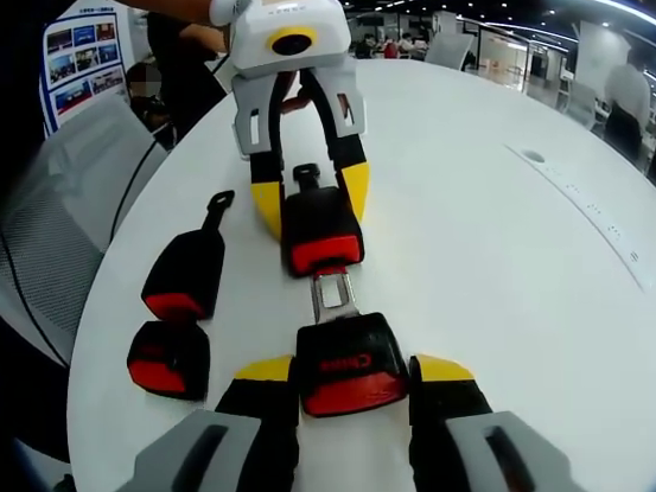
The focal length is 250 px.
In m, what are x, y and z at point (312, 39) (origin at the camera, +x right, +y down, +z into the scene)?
(-0.012, -0.131, 0.119)

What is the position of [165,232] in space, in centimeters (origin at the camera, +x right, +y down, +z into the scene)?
(-18.1, -1.5, 23.8)

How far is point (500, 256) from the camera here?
165mm

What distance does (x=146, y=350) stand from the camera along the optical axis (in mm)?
106

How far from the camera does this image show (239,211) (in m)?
0.242

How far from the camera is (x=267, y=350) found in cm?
13.9

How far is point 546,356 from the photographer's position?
10.3 cm

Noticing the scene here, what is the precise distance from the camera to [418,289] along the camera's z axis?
15.7cm

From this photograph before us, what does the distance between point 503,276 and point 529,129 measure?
1.491 ft

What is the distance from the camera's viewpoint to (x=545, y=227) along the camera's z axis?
0.181m

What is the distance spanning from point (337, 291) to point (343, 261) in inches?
0.82

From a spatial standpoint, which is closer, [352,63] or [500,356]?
[500,356]

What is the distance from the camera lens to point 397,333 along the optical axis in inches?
5.41

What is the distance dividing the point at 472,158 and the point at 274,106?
26.2cm

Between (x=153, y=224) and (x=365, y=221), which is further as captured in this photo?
(x=153, y=224)

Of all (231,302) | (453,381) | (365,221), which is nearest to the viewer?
(453,381)

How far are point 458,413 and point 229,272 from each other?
0.177 m

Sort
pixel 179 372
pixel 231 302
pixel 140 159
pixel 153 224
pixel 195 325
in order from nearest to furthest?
pixel 179 372
pixel 195 325
pixel 231 302
pixel 153 224
pixel 140 159

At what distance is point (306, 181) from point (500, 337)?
0.659ft

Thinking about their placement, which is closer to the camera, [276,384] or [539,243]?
[276,384]

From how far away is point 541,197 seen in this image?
0.705 feet

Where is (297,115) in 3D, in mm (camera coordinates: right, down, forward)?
(-66, -268, 465)

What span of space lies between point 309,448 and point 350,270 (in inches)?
4.68
